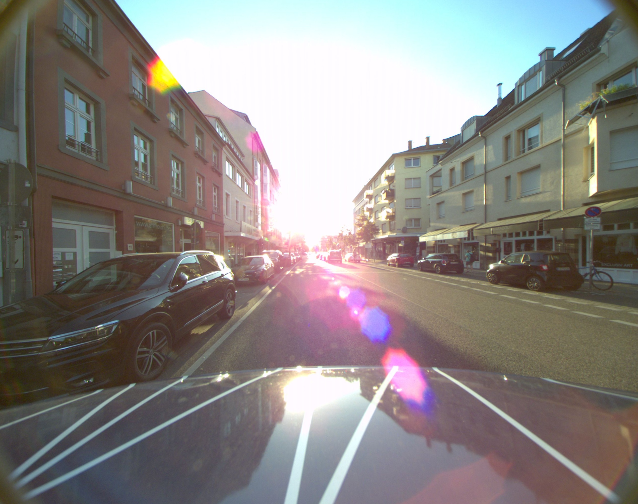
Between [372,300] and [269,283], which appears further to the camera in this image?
[269,283]

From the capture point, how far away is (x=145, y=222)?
9.11m

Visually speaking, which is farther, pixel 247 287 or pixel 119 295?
pixel 247 287

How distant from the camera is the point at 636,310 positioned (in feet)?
20.7

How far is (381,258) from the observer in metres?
42.0

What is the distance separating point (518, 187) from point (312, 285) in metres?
14.7

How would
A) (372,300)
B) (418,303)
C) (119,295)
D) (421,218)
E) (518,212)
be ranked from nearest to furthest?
(119,295), (418,303), (372,300), (518,212), (421,218)

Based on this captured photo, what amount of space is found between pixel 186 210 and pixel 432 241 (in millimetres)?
23013

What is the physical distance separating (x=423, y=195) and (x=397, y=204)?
3.87m

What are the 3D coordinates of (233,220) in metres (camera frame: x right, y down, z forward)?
(-7.51, -2.97, 19.45)

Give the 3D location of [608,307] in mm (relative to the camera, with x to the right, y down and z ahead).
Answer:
(8586, 1578, 6663)

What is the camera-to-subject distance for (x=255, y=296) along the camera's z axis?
28.5 ft

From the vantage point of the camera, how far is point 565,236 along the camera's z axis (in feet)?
38.3

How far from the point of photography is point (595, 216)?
28.2 ft

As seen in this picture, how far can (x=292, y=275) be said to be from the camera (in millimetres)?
15655

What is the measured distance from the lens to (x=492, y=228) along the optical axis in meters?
14.8

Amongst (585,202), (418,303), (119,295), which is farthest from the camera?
(585,202)

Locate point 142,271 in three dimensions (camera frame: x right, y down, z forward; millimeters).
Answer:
(-2830, 278, 3575)

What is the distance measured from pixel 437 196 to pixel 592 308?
61.4 ft

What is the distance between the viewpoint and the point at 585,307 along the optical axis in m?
6.77

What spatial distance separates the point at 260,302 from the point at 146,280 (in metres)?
3.86

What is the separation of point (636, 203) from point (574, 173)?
10.0 feet

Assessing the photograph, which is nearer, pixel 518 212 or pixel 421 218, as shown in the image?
pixel 518 212
